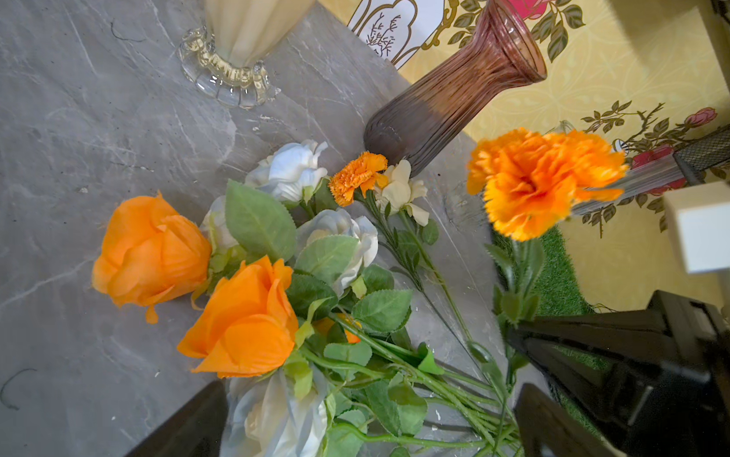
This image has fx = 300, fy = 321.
<question>please estimate depth for the spot at (82, 244)
(A) 133 mm
(B) 210 mm
(C) 333 mm</question>
<answer>B</answer>
<question>Based on this photo, what's the distance between the spot at (483, 403) and the spot at (175, 77)?
(A) 2052 mm
(B) 1024 mm
(C) 511 mm
(D) 255 mm</question>
<answer>C</answer>
<question>Camera-to-spot at (483, 403) range?
(A) 395 mm
(B) 232 mm
(C) 672 mm</question>
<answer>A</answer>
<question>the depth at the spot at (175, 77)?
(A) 204 mm
(B) 420 mm
(C) 293 mm</question>
<answer>C</answer>
<question>Guess how far the spot at (562, 362) is from the lens.
(A) 180 mm
(B) 340 mm</question>
<answer>A</answer>
<question>How much distance separates the camera from the spot at (306, 205)?
(A) 433 mm
(B) 193 mm
(C) 289 mm
(D) 129 mm</question>
<answer>C</answer>
